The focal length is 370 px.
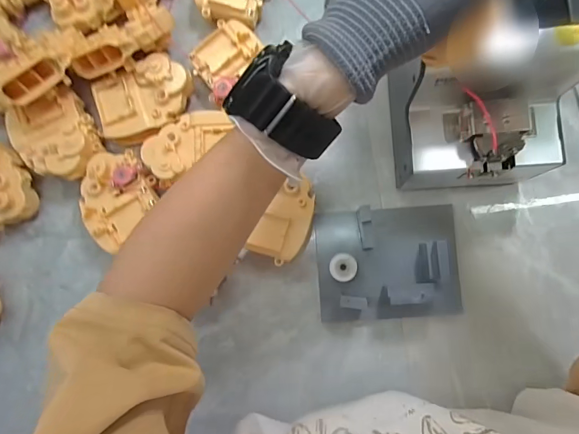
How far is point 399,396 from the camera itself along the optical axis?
32.3cm

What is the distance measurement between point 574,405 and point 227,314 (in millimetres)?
298

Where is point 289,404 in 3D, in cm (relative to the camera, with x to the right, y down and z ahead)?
(0.1, 18.3, 36.6)

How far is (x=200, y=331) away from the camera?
383 mm

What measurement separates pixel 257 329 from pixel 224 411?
84mm

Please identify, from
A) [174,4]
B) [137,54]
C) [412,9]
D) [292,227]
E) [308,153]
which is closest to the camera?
[412,9]

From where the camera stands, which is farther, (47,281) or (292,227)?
(47,281)

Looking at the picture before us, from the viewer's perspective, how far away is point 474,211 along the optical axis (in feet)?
1.191

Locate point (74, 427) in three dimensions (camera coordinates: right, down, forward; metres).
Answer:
(-0.091, 0.090, 0.170)

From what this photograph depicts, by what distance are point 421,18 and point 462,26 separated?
61 millimetres

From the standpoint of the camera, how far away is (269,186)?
0.680 feet

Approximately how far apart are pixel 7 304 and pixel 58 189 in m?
0.127

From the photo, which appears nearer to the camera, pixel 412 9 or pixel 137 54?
pixel 412 9

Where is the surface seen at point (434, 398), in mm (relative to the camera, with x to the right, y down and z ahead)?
(142, 177, 354)

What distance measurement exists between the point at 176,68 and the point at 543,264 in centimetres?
41.7

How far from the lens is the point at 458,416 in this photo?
274 millimetres

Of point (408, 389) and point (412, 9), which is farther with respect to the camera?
point (408, 389)

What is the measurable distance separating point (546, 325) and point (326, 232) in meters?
0.233

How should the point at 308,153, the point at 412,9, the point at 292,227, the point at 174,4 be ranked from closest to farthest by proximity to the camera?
the point at 412,9
the point at 308,153
the point at 292,227
the point at 174,4

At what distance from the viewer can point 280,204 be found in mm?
353

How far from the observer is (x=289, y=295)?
37.9 centimetres

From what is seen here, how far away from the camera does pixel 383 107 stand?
1.257 feet

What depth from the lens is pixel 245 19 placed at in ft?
1.296
